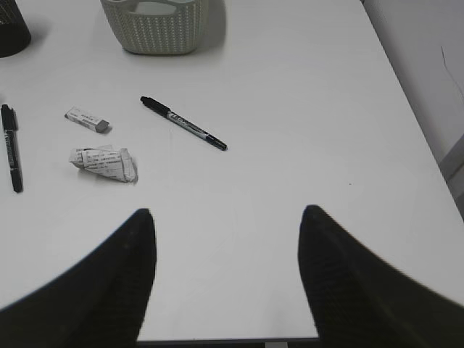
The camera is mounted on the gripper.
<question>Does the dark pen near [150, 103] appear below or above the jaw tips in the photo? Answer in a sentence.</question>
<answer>The dark pen near [150, 103] appears above the jaw tips in the photo.</answer>
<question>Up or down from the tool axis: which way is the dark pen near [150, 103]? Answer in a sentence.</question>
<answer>In the tool frame, the vertical direction toward the dark pen near [150, 103] is down.</answer>
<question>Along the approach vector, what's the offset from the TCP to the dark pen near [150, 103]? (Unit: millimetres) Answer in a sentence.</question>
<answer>For the fingertips to be even with the dark pen near [150, 103], the arm must advance 362 mm.</answer>
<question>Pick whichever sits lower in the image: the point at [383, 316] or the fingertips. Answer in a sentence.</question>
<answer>The point at [383, 316] is lower in the image.</answer>
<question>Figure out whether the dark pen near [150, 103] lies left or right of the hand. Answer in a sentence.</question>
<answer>To bring the tool in line with the dark pen near [150, 103], nudge it left.</answer>
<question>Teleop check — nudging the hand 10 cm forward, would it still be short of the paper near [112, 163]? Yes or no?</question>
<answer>Yes</answer>
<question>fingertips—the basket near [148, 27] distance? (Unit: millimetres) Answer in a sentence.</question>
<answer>Measured at the fingertips, my distance to the basket near [148, 27] is 435 mm.</answer>
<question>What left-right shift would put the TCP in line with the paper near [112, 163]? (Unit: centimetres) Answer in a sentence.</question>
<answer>Lining my fingers up with the paper near [112, 163] takes a sideways move of 12.3 cm to the left.</answer>
